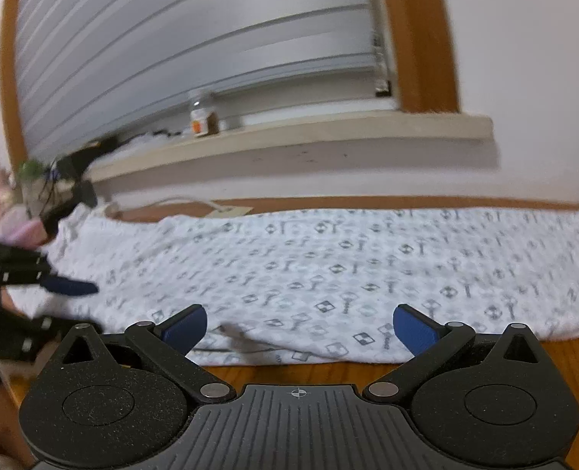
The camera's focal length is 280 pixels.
The real-world distance between the spot at pixel 196,61 and the spot at pixel 408,125 is approximately 39.4cm.
In this image, the depth of the spot at pixel 408,125 is roughly 29.2cm.
Comparing how far the spot at pixel 196,61 and the spot at pixel 459,51 are from the camera, the farther is the spot at pixel 196,61.
Compared with the spot at pixel 464,289, the spot at pixel 385,53 is farther from the lens by 14.6cm.
